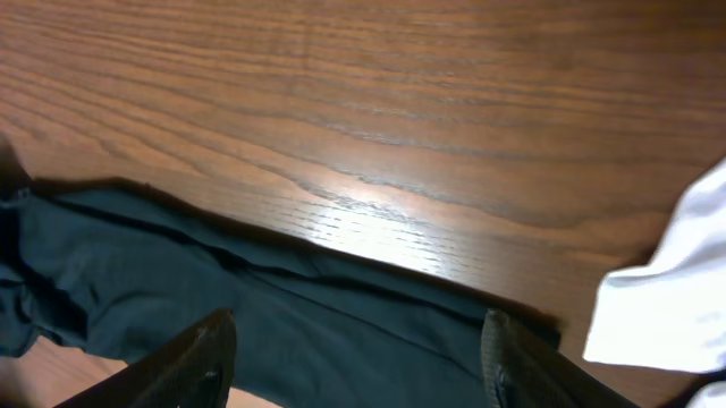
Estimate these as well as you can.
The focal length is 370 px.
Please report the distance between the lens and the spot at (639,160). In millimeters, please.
~183 mm.
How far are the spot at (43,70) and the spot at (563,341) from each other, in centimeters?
~42.7 cm.
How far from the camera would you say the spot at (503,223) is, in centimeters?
~21.3 cm.
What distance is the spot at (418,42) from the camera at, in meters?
~0.200 m.
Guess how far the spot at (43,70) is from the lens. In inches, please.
~11.5 in.
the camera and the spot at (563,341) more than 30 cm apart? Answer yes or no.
No.
